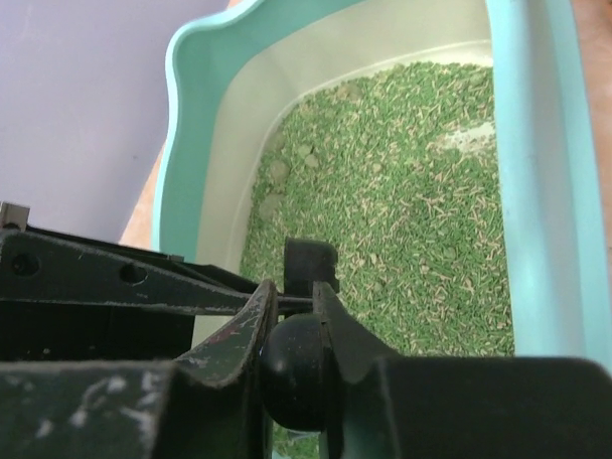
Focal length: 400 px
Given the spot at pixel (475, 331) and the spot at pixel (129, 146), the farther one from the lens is the spot at pixel (129, 146).
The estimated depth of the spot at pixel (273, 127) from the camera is 46.0 cm.
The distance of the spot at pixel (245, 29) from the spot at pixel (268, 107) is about 10.9 cm.
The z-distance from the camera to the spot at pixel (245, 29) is 34.9 cm.
